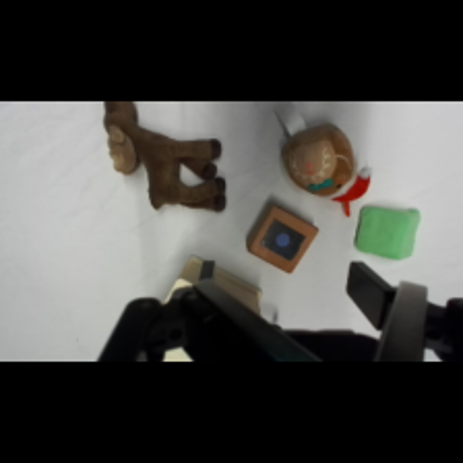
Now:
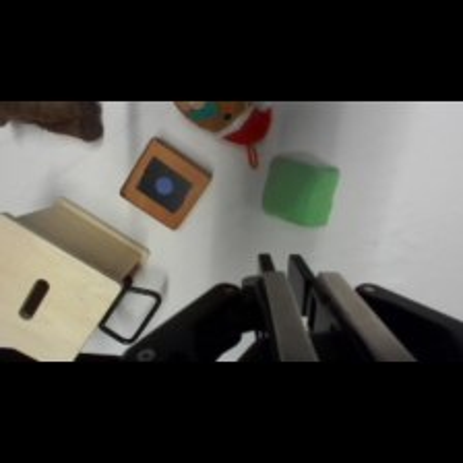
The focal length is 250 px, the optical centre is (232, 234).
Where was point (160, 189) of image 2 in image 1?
[279, 243]
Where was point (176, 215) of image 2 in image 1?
[292, 262]
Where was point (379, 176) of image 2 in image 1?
[453, 211]
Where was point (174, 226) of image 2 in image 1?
[290, 270]
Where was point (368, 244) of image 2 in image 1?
[450, 268]
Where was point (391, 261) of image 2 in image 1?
out of view
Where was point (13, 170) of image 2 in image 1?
[156, 238]
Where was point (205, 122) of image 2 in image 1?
[321, 192]
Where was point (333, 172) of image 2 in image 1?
[414, 212]
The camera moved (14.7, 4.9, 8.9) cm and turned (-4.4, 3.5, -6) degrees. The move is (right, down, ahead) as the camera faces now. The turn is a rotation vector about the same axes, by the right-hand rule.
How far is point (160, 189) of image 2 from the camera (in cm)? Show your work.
Match in image 1: (279, 243)
Lens distortion: small
Without the rotation = (279, 243) rotated by (4.4, -3.5, 6) degrees = (263, 228)
Parallax in x = 263 - 160 = 103 px
Pixels from centre = 263 - 232 = 31 px
Depth = (focal length * move right - pixels from centre * move ahead) / parallax = (250 * 14.7 - 31 * 8.9) / 103 = (3675 - 275.9) / 103 = 3399.1 / 103 = 33.0 cm
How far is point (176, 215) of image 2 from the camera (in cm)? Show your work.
Match in image 1: (292, 262)
Lens distortion: small
Without the rotation = (292, 262) rotated by (4.4, -3.5, 6) degrees = (274, 248)
Parallax in x = 274 - 176 = 98 px
Pixels from centre = 274 - 232 = 42 px
Depth = (focal length * move right - pixels from centre * move ahead) / parallax = (250 * 14.7 - 42 * 8.9) / 98 = (3675 - 373.8) / 98 = 3301.2 / 98 = 33.7 cm
